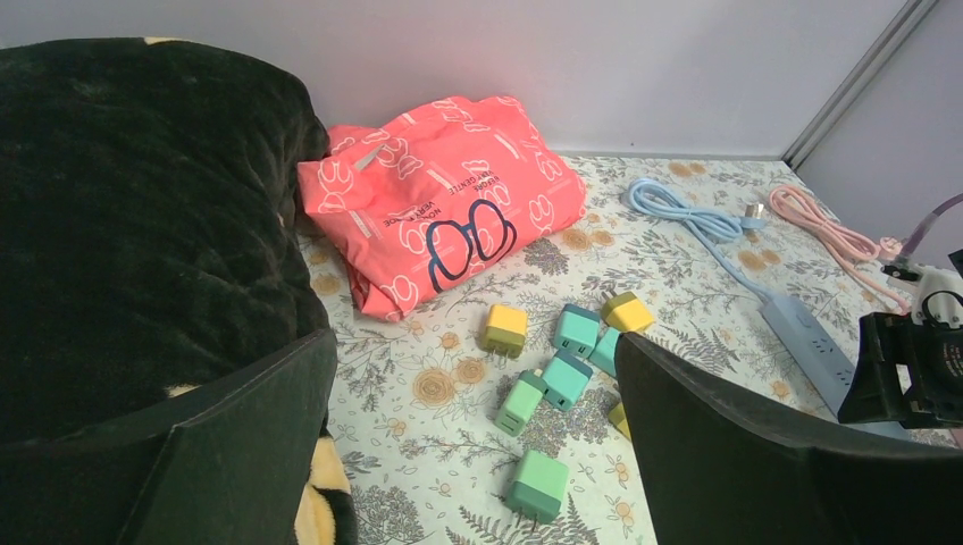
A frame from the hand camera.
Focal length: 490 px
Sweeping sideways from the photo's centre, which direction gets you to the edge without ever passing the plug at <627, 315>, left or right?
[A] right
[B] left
[B] left
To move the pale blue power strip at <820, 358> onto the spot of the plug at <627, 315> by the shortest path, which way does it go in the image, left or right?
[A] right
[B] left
[B] left
